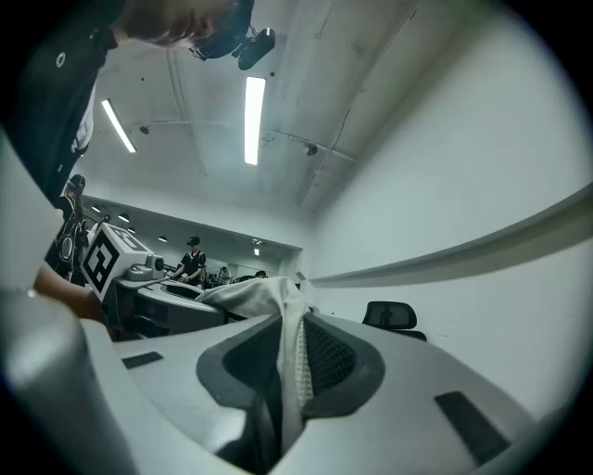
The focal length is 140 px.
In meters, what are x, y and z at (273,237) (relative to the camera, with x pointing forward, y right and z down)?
(3.028, -0.507, 0.015)

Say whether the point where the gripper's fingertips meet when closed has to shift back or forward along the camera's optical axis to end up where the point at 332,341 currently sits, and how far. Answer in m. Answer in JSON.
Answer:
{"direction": "back", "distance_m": 0.033}

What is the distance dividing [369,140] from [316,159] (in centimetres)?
94.0

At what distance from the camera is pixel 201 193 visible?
2.905m

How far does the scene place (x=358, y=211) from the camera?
167.8cm

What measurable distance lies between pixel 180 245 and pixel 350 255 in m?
5.296

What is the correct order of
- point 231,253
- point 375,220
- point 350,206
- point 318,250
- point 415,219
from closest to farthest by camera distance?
point 415,219 < point 375,220 < point 350,206 < point 318,250 < point 231,253

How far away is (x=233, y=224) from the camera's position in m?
2.881

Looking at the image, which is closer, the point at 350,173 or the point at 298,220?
the point at 350,173

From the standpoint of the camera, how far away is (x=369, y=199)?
1.495 m

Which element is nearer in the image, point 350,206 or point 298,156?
point 350,206

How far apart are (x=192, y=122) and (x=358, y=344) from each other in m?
3.175

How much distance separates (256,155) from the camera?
187.2cm

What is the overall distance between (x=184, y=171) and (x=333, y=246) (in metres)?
4.065

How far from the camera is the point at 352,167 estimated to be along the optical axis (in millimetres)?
2088

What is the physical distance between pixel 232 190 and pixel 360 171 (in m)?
2.829

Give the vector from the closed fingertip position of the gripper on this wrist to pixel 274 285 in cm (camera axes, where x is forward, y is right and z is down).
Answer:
(2.4, -1.5, -0.7)

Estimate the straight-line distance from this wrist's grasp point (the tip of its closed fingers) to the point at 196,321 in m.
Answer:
0.101

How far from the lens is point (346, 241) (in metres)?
1.773

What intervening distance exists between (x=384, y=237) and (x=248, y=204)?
112.58 inches

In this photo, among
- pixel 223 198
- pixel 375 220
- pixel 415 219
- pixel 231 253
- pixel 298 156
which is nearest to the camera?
pixel 415 219

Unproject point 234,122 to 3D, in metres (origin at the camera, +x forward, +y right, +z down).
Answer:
(1.758, -0.991, -1.826)

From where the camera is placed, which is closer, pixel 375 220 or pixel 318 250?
pixel 375 220

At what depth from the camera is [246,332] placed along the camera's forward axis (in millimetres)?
71

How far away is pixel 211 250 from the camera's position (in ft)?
13.904

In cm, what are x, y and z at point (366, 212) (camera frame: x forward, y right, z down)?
(149.7, 79.7, -28.0)

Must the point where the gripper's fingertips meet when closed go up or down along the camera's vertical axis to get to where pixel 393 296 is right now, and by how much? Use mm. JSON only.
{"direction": "down", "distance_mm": 461}
